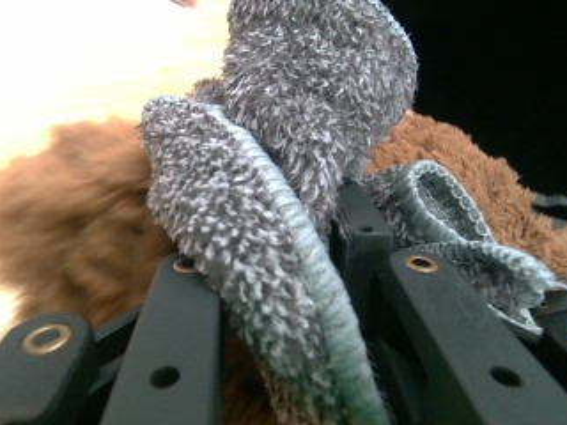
[request] How much further away from here is the surface at (7, 119) than the surface at (263, 20)? A rough figure will do.
[reply] Roughly 10 cm.
[request] What is the true 3D distance from the surface at (264, 147) to the surface at (220, 289)? A rough figure will do.
[reply] Best guess: 3 cm.
[request] Distance of the surface at (342, 314) from the lens? A rough figure will do.
[reply] It's about 7 cm away.
[request] If I'm looking through this camera, how far away is the surface at (224, 115)? A rough figure will do.
[reply] It's 9 cm away.
